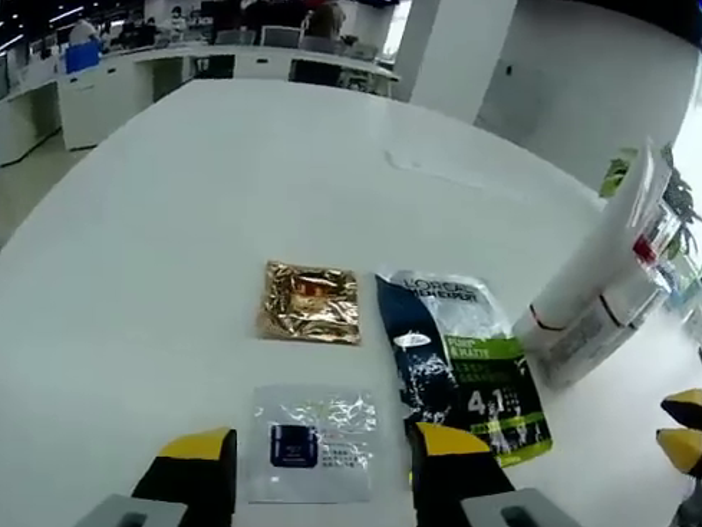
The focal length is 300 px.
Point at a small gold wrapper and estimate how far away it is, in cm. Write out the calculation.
Pixel: (310, 302)
Edge pixels: (264, 299), (356, 306)
Size in the image = sqrt((356 - 264)^2 + (306 - 299)^2) = 92 px
Physical size ≈ 6.1 cm
Distance from the camera = focal length * physical size / size in the image = 300 * 6.1 / 92 = 19.9 cm
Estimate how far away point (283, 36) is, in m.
2.294
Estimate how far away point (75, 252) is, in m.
0.191
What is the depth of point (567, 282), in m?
0.154
